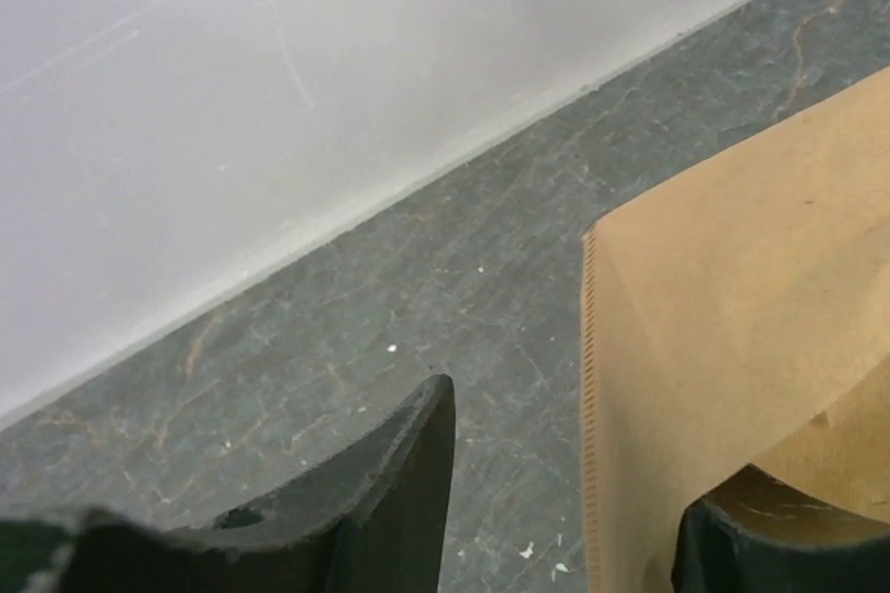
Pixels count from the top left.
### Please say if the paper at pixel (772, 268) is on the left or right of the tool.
It's right for the paper at pixel (772, 268).

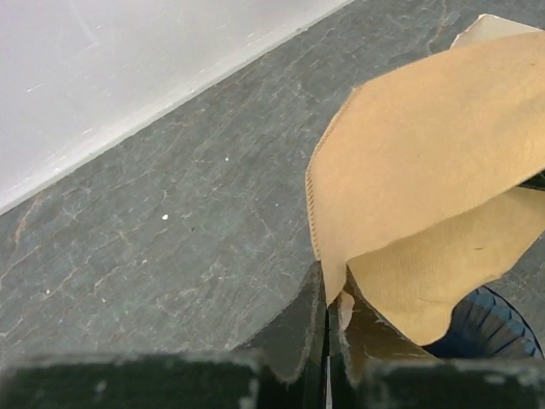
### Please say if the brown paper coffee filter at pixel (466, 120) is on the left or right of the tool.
It's right for the brown paper coffee filter at pixel (466, 120).

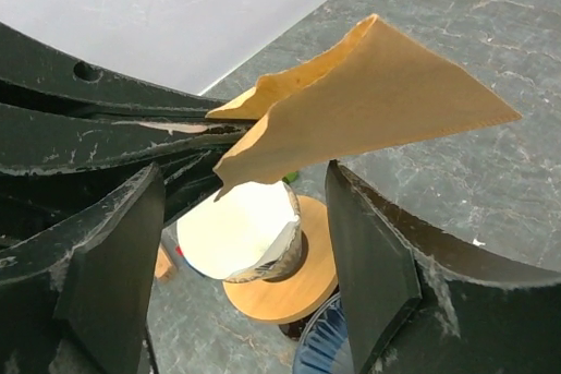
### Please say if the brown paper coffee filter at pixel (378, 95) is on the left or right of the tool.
It's right for the brown paper coffee filter at pixel (378, 95).

